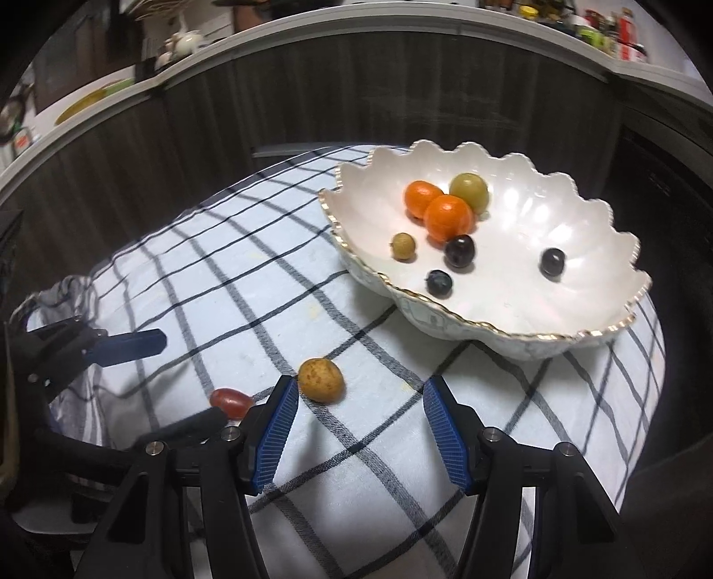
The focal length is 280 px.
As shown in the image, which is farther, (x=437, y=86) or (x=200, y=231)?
(x=437, y=86)

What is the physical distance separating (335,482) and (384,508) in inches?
1.18

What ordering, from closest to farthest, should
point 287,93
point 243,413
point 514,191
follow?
point 243,413 < point 514,191 < point 287,93

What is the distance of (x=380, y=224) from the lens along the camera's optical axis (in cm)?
25.4

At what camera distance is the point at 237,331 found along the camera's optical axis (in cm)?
19.7

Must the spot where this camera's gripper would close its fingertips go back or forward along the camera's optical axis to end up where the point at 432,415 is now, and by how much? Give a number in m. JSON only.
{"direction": "back", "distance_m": 0.023}

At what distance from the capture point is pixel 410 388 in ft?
0.532

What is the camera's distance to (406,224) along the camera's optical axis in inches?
10.38

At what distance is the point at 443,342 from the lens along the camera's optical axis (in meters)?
0.182

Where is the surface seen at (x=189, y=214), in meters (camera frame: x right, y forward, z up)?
(-0.248, 0.325, 0.135)

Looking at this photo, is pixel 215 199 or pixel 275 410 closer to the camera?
pixel 275 410

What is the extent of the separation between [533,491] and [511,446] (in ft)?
0.289

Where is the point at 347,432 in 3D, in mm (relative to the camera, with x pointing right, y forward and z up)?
(-8, 145, -71)

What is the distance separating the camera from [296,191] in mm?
338

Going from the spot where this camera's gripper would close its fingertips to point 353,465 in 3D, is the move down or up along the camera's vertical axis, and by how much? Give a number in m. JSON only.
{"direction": "down", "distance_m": 0.049}

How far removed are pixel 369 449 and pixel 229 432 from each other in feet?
0.283

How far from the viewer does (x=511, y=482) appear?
54 mm

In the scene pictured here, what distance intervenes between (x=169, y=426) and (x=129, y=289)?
242mm

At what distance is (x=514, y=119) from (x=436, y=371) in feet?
2.033

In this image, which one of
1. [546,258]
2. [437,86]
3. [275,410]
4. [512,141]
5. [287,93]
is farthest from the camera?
[287,93]

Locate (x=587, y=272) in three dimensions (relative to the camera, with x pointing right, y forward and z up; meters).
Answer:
(0.205, 0.185, 0.032)

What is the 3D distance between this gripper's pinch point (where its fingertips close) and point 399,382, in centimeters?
4.4

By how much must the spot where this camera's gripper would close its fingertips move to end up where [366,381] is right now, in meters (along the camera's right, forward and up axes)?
(0.003, 0.038, -0.010)

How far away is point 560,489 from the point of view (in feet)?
0.156

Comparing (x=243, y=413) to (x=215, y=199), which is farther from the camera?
(x=215, y=199)

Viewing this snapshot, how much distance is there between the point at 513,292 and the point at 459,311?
58 millimetres

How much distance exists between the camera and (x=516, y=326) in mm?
173
